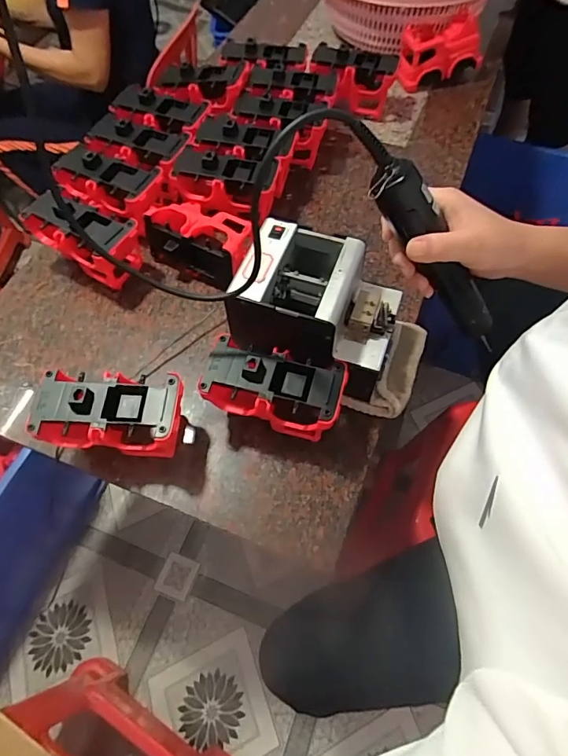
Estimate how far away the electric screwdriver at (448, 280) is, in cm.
40.5
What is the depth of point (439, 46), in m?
0.85
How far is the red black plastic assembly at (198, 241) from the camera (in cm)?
66.6
